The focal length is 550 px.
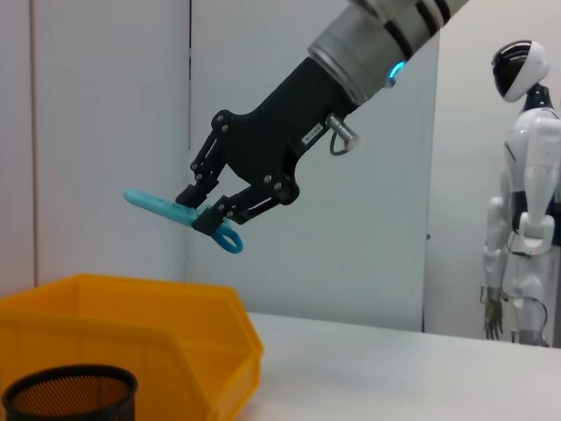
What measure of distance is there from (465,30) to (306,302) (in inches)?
81.85

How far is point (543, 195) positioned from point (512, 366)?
1245 millimetres

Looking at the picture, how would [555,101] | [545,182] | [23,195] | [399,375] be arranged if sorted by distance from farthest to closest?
[555,101]
[545,182]
[399,375]
[23,195]

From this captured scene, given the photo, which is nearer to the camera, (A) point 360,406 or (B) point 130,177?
(A) point 360,406

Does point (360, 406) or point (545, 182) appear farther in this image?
point (545, 182)

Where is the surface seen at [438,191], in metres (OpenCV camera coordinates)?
(0.752, -0.091, 2.651)

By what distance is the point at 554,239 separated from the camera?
6.142 feet

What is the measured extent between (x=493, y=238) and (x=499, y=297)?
27.4cm

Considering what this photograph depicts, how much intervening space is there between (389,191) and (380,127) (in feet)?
0.32

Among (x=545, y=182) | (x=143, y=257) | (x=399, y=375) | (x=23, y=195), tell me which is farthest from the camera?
(x=545, y=182)

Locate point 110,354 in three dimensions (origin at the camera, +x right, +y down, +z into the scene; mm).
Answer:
(-138, 117, 452)

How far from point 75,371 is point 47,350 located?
3.48 inches

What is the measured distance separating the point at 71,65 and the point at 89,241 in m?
0.20

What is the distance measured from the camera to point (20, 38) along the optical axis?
1.719 feet

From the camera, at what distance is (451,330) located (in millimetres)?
2698

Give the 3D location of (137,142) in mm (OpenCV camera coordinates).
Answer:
(-196, -94, 761)

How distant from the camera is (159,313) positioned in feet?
1.89

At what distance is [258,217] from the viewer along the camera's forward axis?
912mm

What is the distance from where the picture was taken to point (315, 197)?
883mm

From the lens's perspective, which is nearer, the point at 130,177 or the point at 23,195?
the point at 23,195

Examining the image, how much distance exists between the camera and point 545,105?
6.389 ft

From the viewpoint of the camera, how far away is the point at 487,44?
253.4cm

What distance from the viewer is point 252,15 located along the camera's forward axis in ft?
2.91
